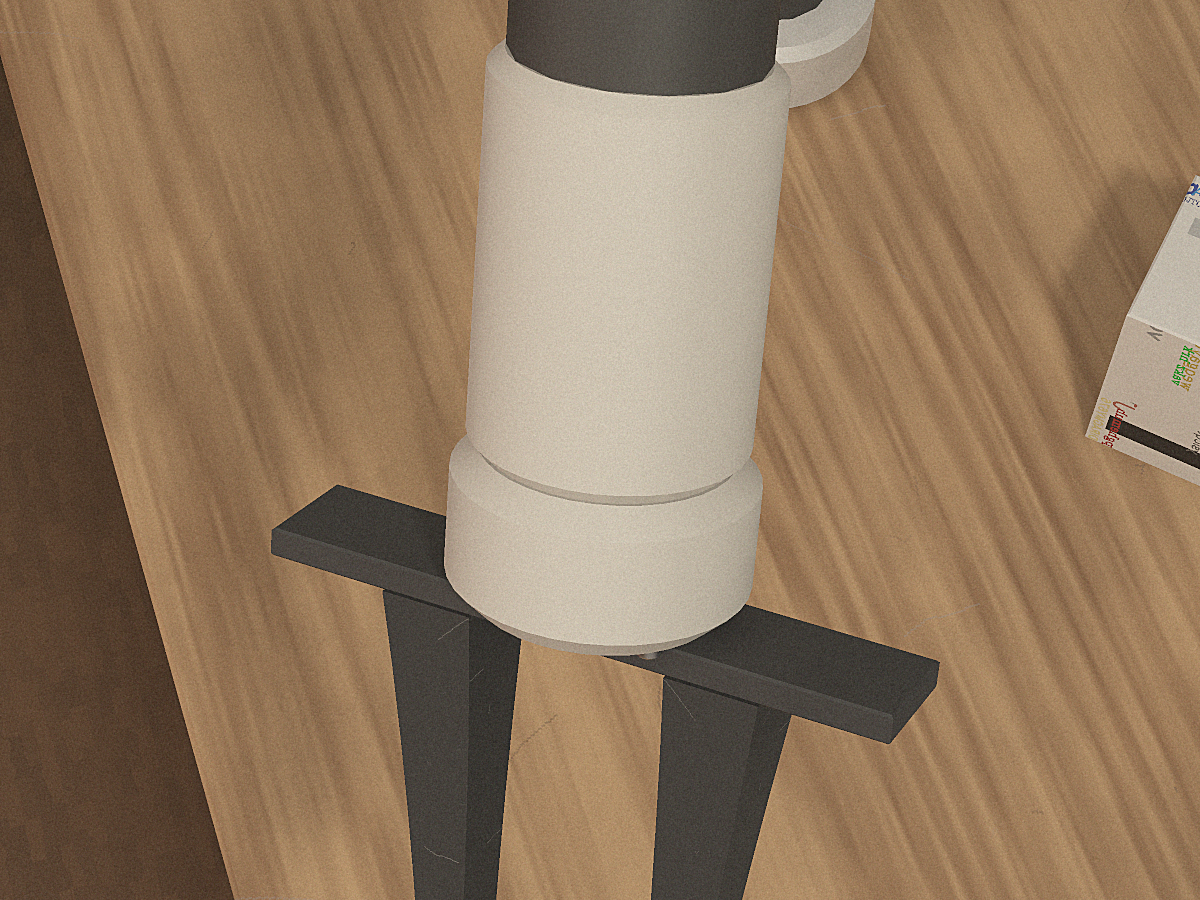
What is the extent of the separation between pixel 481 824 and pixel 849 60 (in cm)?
51.8

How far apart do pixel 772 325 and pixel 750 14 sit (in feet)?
1.683

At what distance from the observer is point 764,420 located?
0.938 meters

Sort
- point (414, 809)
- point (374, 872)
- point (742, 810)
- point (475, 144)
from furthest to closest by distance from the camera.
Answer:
point (475, 144) > point (374, 872) > point (414, 809) > point (742, 810)

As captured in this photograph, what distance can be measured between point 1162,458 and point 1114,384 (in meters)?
0.038

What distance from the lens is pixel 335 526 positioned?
20.68 inches

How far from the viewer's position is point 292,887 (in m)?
0.850

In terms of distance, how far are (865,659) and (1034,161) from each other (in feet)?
1.751

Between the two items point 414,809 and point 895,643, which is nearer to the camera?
point 414,809

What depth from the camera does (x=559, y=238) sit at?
45.4cm

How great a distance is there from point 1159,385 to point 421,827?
1.399 ft

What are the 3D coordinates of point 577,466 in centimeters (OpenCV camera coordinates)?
(-0.4, 0.3, 47.0)

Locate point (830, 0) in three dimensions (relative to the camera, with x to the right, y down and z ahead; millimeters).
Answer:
(83, -162, 986)

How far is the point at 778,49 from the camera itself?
3.199 feet

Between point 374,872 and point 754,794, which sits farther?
point 374,872

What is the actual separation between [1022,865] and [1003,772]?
3.2 cm

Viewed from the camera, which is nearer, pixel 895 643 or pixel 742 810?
pixel 742 810

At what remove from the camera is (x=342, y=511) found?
53.1cm

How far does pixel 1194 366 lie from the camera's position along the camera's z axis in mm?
875

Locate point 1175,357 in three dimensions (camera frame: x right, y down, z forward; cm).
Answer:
(18.5, -3.0, 87.6)

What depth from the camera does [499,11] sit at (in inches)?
40.36

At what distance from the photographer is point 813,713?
18.99 inches

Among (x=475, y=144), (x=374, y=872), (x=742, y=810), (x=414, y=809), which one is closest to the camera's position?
(x=742, y=810)
